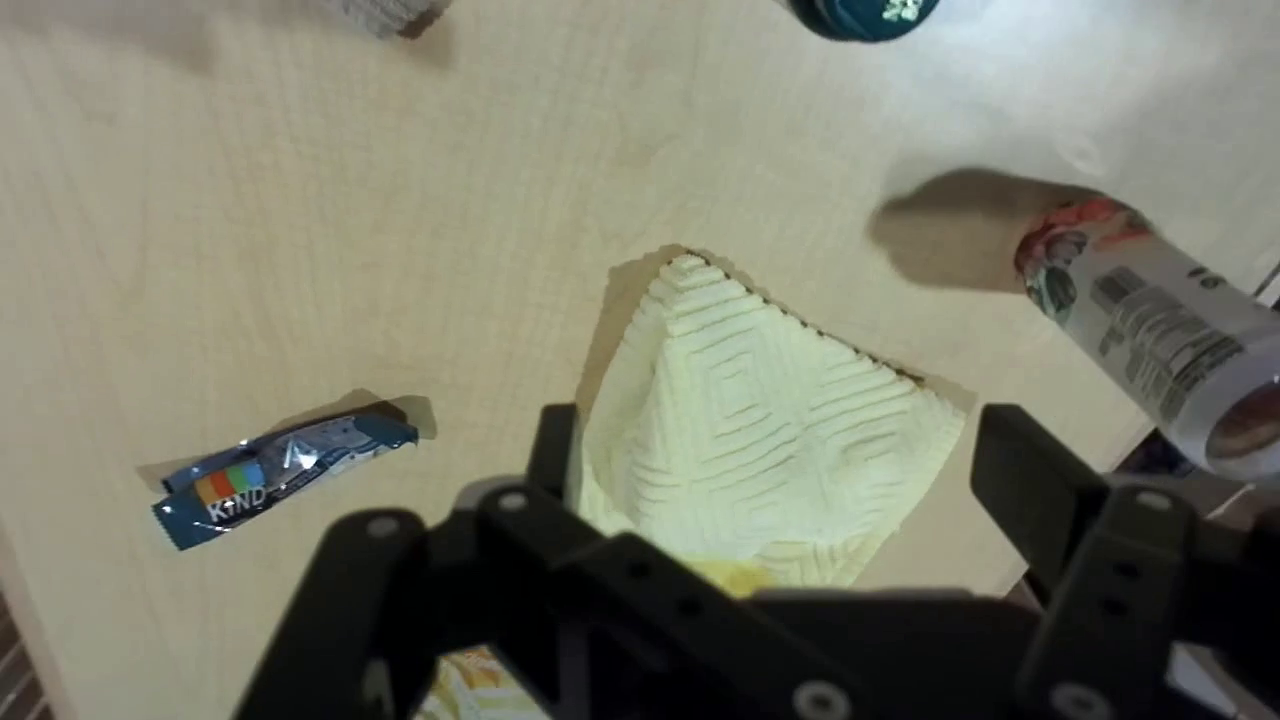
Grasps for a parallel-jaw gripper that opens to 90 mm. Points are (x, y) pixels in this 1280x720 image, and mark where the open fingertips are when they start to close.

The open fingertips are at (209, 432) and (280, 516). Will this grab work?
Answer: Yes

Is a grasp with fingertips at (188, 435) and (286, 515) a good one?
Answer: Yes

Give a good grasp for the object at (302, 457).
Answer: [[218, 430], [293, 508]]

